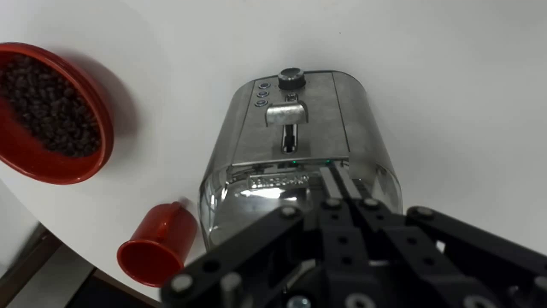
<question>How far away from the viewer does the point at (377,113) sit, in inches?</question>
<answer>14.3</answer>
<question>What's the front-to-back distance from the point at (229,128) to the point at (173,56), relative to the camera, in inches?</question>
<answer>4.0</answer>
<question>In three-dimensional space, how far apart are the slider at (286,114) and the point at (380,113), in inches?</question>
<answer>7.2</answer>
